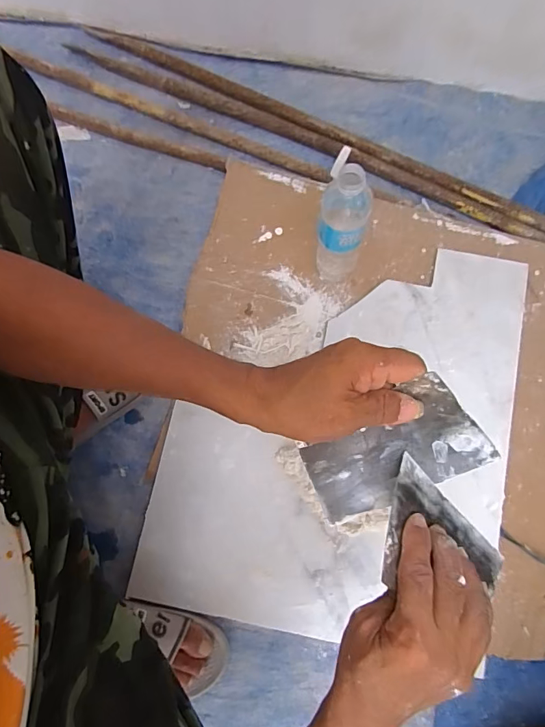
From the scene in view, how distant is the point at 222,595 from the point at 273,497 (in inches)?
5.81

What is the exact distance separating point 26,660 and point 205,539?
0.357 metres

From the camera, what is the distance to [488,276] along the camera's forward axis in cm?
69.2

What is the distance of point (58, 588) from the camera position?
0.981 feet

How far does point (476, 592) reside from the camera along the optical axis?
277 millimetres

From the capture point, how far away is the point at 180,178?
0.808m

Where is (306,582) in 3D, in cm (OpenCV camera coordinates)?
(4.7, 29.8, 55.1)

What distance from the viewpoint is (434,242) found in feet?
2.372

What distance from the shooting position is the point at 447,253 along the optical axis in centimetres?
71.5

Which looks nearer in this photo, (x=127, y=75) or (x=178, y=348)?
(x=178, y=348)

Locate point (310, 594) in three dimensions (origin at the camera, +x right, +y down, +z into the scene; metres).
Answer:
(0.051, 0.312, 0.547)

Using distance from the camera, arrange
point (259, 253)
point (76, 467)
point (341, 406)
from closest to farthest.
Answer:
point (341, 406) < point (76, 467) < point (259, 253)

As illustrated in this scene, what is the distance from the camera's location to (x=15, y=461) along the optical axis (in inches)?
13.73

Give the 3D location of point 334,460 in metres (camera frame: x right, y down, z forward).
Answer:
(0.049, 0.078, 0.334)

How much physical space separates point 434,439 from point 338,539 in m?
0.310

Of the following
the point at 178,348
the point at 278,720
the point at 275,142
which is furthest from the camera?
the point at 275,142

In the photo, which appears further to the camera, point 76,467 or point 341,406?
point 76,467

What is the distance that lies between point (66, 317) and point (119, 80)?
2.561ft

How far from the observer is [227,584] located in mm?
556

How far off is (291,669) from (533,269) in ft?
2.322

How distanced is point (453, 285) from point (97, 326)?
56.2cm

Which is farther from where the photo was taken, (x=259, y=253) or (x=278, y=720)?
(x=259, y=253)

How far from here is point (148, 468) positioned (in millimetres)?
619
